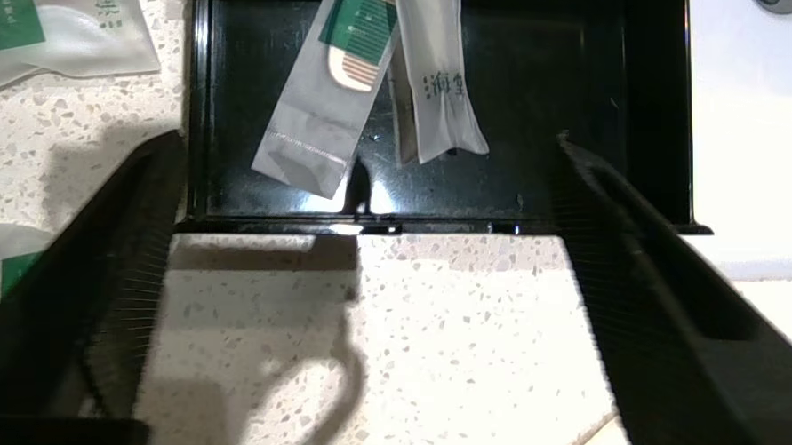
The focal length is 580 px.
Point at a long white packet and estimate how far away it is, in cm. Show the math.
Location: (436, 61)
Endpoints: (401, 43), (462, 34)
Apparent size = √((462 − 401)² + (43 − 34)²) = 62 px
Real size ≈ 2.7 cm
Distance = focal length × real size ÷ apparent size = 580 × 2.7 ÷ 62 = 25.3 cm
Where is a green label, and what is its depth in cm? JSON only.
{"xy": [29, 18], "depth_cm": 23.5}
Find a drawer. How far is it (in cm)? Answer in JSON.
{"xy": [550, 79], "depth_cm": 26.9}
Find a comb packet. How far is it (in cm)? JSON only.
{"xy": [328, 79], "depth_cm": 25.5}
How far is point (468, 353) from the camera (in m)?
0.27
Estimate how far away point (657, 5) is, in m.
0.25
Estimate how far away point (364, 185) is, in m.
0.26
